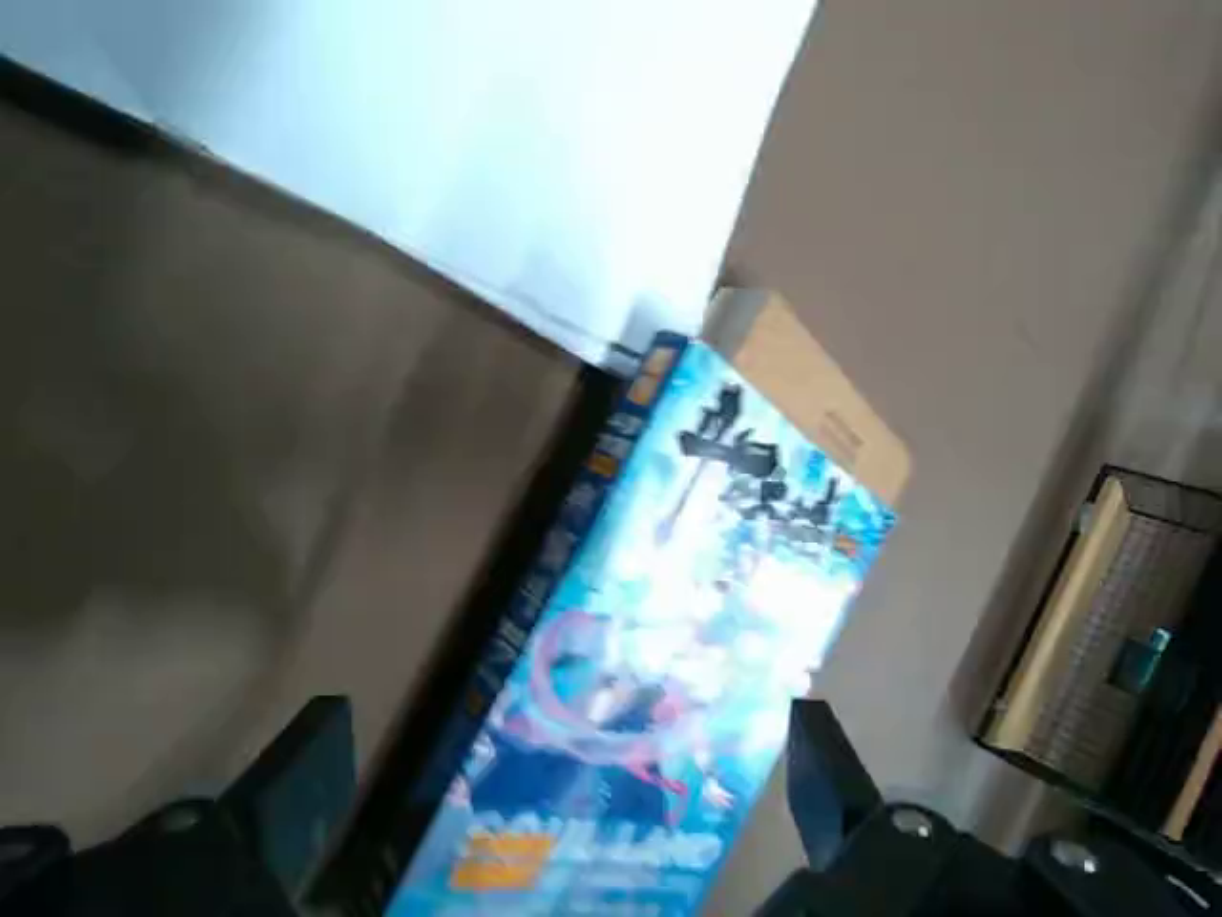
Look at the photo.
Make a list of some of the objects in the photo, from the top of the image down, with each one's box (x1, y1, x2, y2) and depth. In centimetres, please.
1. white paper sheet: [0, 0, 815, 363], 19.9 cm
2. blue illustrated book: [388, 334, 894, 917], 23.2 cm

